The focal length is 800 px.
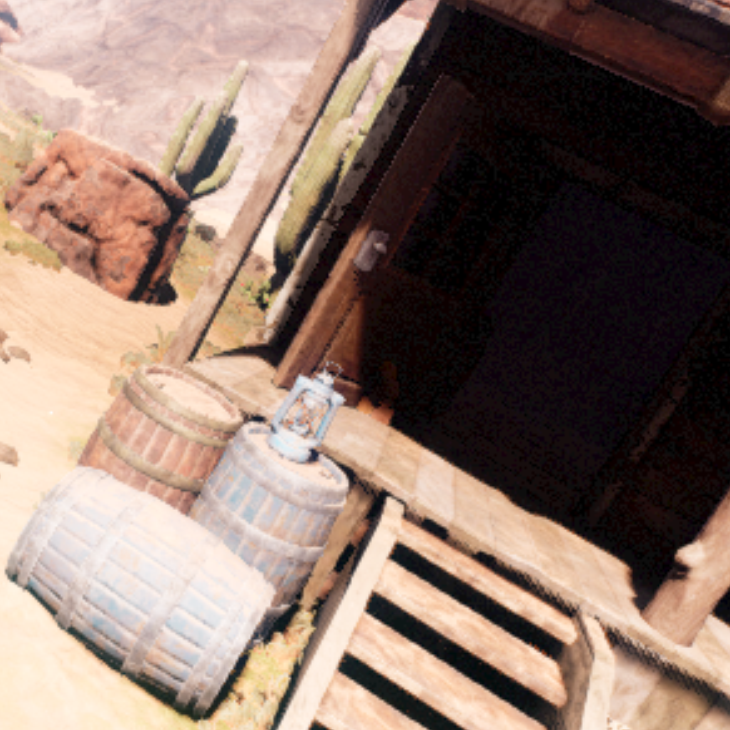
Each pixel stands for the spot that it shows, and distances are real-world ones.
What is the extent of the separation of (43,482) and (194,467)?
1.04m

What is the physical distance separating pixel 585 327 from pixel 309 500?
36.5 ft

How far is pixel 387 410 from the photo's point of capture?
5.94 metres

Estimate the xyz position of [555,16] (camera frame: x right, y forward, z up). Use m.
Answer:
(0.90, 4.23, 1.73)

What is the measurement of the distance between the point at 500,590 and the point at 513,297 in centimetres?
1020

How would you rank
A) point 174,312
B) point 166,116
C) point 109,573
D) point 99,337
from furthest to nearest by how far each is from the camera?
point 166,116, point 174,312, point 99,337, point 109,573

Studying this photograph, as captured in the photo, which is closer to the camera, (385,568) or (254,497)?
(254,497)

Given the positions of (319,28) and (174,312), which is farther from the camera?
(319,28)

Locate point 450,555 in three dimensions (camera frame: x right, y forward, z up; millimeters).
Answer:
(414, 4524, -1023)

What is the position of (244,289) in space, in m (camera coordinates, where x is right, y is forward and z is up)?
(-2.06, 13.20, 1.26)

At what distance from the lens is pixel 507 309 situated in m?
14.3

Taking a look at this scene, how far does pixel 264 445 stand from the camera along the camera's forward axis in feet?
13.2

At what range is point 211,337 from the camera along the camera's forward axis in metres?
10.2

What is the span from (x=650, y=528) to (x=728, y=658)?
1.51 m

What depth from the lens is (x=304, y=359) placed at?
17.5 ft

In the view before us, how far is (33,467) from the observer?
4.30 metres

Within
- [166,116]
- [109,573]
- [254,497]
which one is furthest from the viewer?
[166,116]

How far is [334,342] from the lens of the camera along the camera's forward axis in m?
5.47

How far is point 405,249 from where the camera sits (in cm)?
645

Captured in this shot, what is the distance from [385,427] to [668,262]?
9.55 metres

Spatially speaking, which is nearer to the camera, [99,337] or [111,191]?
[99,337]

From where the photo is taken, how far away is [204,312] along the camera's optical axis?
15.6 feet

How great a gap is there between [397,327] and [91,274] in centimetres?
491
